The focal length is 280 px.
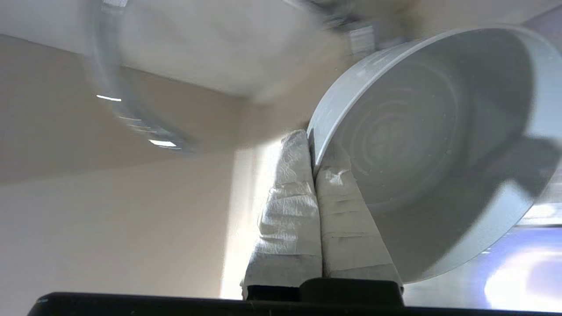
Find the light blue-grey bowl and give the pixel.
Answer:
(421,149)

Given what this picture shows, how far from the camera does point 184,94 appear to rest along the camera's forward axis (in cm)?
68.2

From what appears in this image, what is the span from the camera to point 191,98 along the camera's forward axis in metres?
0.69

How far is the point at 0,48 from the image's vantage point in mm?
512
